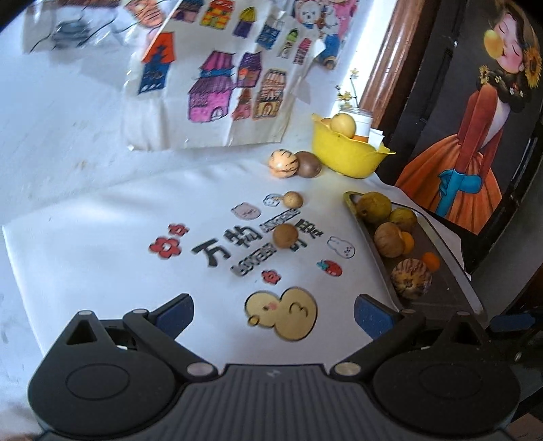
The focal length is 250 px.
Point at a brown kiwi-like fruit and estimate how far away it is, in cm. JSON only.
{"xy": [308, 164], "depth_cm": 45.4}
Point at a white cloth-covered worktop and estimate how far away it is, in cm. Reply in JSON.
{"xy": [102, 210], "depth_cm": 22.9}
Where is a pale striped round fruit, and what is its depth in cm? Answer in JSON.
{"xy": [283, 164], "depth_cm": 41.7}
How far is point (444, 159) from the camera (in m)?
0.789
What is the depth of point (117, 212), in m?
0.238
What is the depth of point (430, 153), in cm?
78.7
